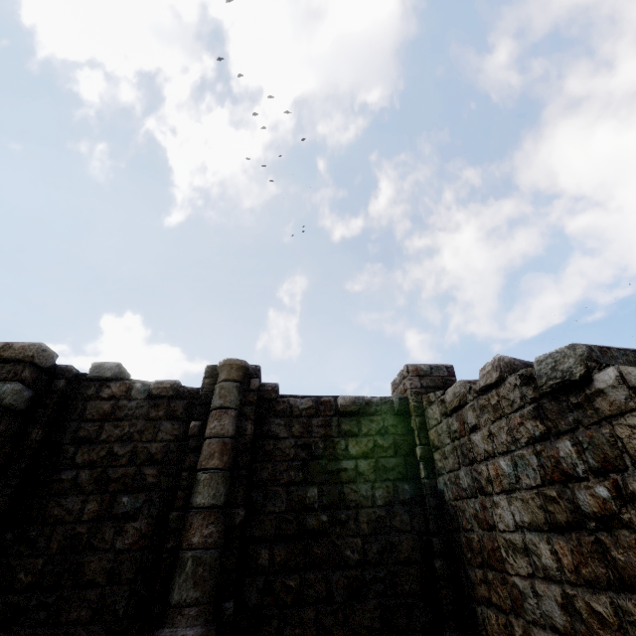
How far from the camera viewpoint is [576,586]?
3441mm

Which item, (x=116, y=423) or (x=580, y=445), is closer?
(x=580, y=445)

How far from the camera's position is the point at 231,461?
6387 millimetres

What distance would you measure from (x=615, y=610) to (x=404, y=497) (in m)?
3.96

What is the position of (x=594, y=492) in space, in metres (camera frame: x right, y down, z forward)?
(2.88, 1.81, 3.31)

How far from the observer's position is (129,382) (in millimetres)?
7520

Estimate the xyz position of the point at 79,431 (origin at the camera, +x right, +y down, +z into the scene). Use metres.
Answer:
(-5.10, 2.44, 6.81)

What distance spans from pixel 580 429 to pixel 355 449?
4.56m

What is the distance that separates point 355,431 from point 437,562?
277cm

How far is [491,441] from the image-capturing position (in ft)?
16.4

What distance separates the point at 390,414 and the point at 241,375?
3675 mm

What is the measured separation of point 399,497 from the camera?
6.73 meters

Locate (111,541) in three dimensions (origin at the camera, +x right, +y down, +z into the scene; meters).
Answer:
(-3.79, 4.10, 5.85)

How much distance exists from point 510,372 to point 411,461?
3.44 metres

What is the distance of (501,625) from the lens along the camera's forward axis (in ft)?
14.9

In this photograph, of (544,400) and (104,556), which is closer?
(544,400)

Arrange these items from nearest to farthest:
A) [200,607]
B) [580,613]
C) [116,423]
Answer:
1. [580,613]
2. [200,607]
3. [116,423]

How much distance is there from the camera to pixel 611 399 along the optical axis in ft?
10.5

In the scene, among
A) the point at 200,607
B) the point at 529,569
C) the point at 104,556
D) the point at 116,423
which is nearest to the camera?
the point at 529,569

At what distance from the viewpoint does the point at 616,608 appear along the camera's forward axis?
9.94ft

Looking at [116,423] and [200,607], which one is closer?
[200,607]

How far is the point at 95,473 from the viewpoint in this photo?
641cm

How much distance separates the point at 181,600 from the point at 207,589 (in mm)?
390
